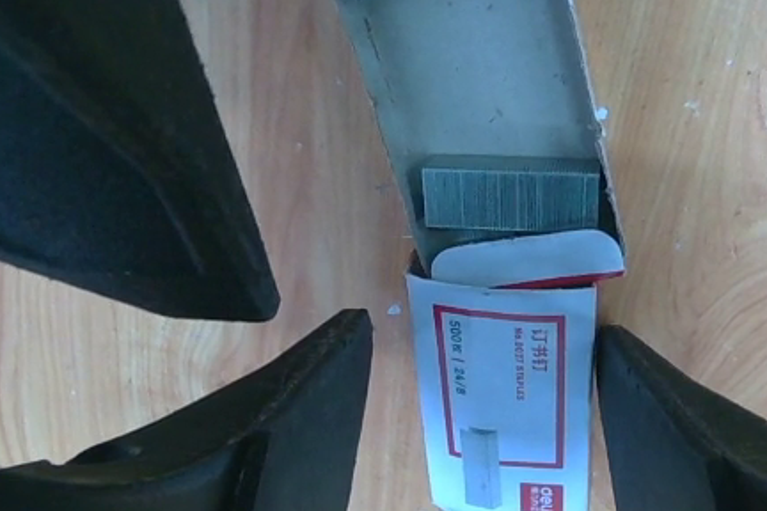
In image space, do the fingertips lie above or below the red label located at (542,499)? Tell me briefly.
The fingertips appear above the red label located at (542,499) in the image.

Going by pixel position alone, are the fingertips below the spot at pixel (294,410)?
No.

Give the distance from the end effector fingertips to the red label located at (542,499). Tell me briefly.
44 mm, roughly.

